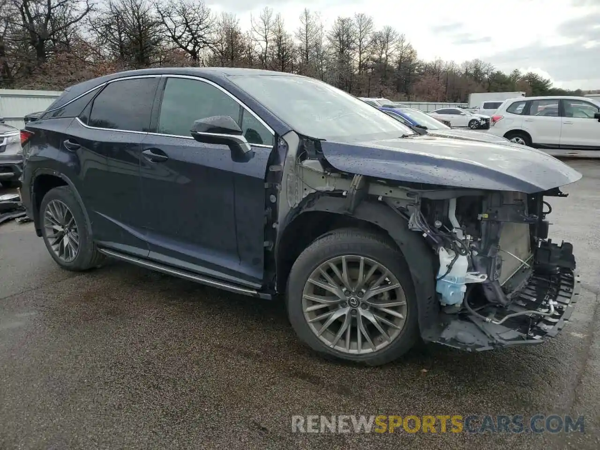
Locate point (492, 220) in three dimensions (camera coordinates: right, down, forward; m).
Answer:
(1.03, -0.02, 2.58)

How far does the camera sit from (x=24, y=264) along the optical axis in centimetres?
511

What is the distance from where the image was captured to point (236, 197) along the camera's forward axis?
3125 mm

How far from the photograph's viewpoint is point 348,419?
2451mm

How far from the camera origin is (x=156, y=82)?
3.76m

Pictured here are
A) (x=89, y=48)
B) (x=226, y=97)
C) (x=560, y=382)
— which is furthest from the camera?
(x=89, y=48)

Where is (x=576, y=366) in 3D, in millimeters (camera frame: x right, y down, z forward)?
(1663, 851, 2895)

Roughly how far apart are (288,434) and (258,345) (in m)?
0.93

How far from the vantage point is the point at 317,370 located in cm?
291

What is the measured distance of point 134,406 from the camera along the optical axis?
260 cm

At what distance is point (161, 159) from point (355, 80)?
51342mm

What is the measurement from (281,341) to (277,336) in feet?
0.25

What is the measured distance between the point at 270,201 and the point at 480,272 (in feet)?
4.24

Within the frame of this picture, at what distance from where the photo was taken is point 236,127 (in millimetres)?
2977

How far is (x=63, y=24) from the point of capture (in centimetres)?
3062

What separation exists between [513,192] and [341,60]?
52.2 metres

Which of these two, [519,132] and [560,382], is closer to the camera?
[560,382]

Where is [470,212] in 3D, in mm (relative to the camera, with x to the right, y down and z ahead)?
(954, -70, 2693)

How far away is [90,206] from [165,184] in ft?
3.56

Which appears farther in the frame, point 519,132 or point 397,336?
point 519,132

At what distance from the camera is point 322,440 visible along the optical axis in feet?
7.56

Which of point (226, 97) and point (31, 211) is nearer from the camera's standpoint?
point (226, 97)

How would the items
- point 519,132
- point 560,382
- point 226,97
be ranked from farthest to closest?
1. point 519,132
2. point 226,97
3. point 560,382
